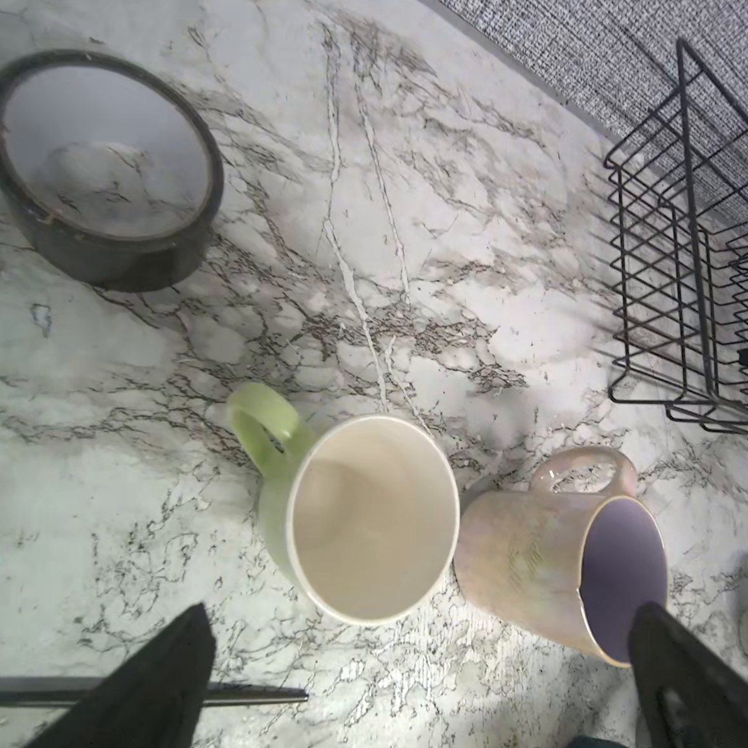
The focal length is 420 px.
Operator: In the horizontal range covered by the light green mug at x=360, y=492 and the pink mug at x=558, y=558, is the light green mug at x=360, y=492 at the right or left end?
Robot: left
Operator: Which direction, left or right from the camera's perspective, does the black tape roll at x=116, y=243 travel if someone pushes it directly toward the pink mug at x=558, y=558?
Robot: right
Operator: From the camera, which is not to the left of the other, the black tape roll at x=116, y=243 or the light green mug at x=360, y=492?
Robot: the light green mug
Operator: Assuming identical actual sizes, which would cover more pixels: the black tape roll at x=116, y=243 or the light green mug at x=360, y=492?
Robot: the black tape roll
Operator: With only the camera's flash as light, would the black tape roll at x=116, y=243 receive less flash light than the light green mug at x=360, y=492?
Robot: no
